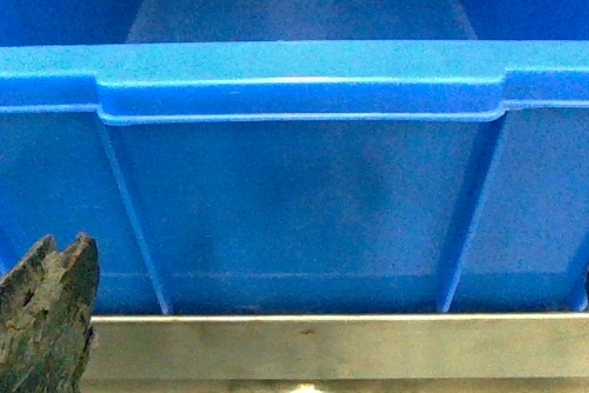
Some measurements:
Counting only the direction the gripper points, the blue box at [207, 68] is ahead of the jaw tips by 0.069 meters.
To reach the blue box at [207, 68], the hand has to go left.
